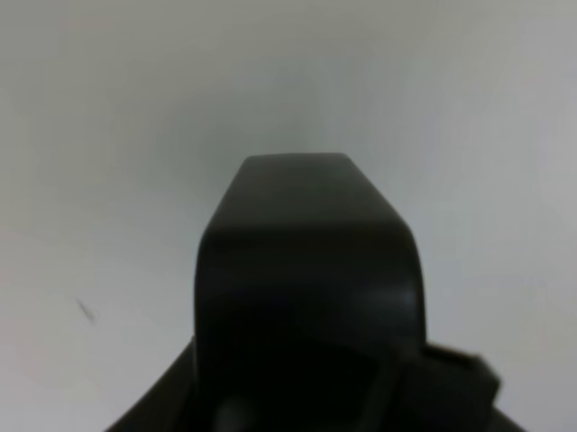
Input: Tell me the distance from the viewpoint to the spot at 111,365.
A. 0.982 m B. 1.966 m C. 0.491 m D. 0.245 m
Output: D.
Input: What depth would a depth sensor at the camera report for the spot at 488,252?
A. 0.235 m B. 0.501 m
Output: A.
Input: How far away does the spot at 460,51 sit from the point where this was shot?
A. 0.104 m B. 0.206 m
Output: B.
Input: What's the z-distance of the spot at 504,149 from the camera?
A. 0.119 m B. 0.220 m C. 0.065 m
Output: B.
Input: Estimate the distance from the camera to the spot at 565,130.
A. 0.100 m B. 0.218 m
Output: B.
Input: What's the distance from my viewpoint to the spot at 178,13?
A. 0.281 m B. 0.197 m
Output: B.
Input: Range to the spot at 233,99?
A. 0.020 m B. 0.043 m C. 0.095 m D. 0.208 m
Output: D.
